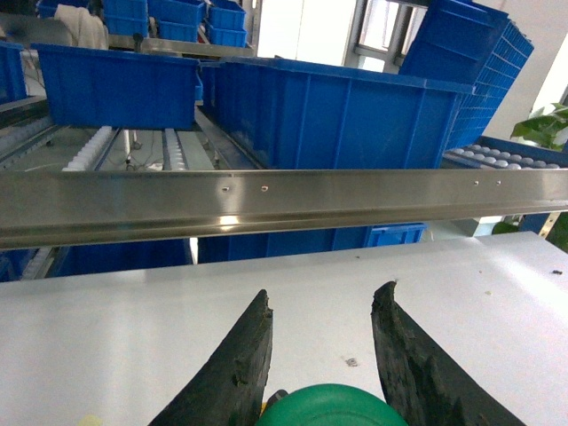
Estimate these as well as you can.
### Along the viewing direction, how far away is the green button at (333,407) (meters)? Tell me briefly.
The z-distance from the camera to the green button at (333,407) is 0.069 m.

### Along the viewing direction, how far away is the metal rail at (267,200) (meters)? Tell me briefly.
The z-distance from the camera to the metal rail at (267,200) is 0.513 m.

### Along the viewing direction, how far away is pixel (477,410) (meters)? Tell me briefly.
The z-distance from the camera to pixel (477,410) is 0.061 m.

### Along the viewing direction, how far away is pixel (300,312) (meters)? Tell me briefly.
The z-distance from the camera to pixel (300,312) is 0.518 m.

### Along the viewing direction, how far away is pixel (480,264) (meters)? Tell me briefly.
The z-distance from the camera to pixel (480,264) is 0.733 m.

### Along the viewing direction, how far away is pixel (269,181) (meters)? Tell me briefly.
The z-distance from the camera to pixel (269,181) is 0.498 m.

